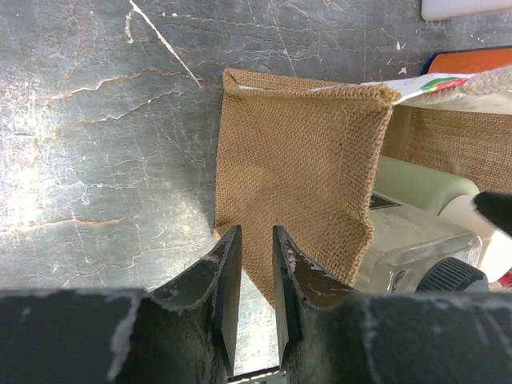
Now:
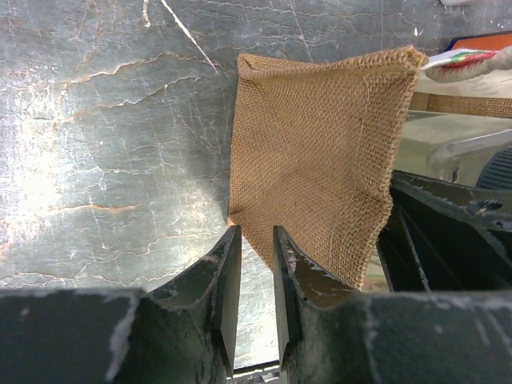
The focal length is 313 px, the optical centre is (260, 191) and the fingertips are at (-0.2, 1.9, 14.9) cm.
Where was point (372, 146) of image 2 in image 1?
[351, 172]
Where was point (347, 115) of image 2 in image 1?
[328, 139]
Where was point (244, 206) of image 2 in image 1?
[230, 217]
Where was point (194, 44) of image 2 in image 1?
[178, 59]
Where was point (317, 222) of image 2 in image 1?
[301, 240]
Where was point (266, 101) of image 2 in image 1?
[251, 116]
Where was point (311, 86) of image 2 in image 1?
[293, 106]
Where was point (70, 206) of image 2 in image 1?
[52, 221]
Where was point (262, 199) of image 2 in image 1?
[246, 212]
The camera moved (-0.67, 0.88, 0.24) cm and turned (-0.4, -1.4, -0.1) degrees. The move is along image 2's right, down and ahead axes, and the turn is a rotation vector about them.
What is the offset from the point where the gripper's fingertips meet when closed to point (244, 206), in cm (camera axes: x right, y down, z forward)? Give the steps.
In image 1: (230, 217)
Lens distortion: small
With the camera's turn undone = (230, 217) rotated by (0.4, 1.4, 0.1) degrees = (238, 215)
Shift in y = 215 - 206 = 9 px, too small to triangulate
Depth by eye ≈ 23.6 cm
Right of the camera = (x - centre x) × depth / focal length = (244 - 260) × 23.6 / 313 = -1.2 cm
Down from the camera = (y - centre y) × depth / focal length = (206 - 191) × 23.6 / 313 = 1.1 cm
Offset = (right, down, depth) - fingertips = (-1.2, 1.1, 23.6) - (-0.2, 1.9, 14.9) = (-1.0, -0.8, 8.7) cm
Would the fingertips close on that exact spot? no
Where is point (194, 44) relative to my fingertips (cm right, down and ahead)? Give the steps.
In image 1: (178, 59)
Lens distortion: small, but there's too little parallax to triangulate reliably
Depth by eye ≈ 21.7 cm
Right of the camera = (x - centre x) × depth / focal length = (194 - 260) × 21.7 / 313 = -4.6 cm
Down from the camera = (y - centre y) × depth / focal length = (44 - 191) × 21.7 / 313 = -10.2 cm
Offset = (right, down, depth) - fingertips = (-4.6, -10.2, 21.7) - (-0.2, 1.9, 14.9) = (-4.4, -12.1, 6.8) cm
Would the fingertips close on that exact spot? no
